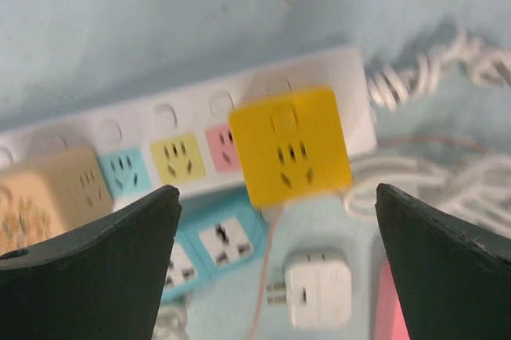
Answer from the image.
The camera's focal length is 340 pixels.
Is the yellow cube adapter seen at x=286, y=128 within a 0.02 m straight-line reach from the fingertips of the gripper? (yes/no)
No

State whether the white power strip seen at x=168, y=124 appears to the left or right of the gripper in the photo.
left

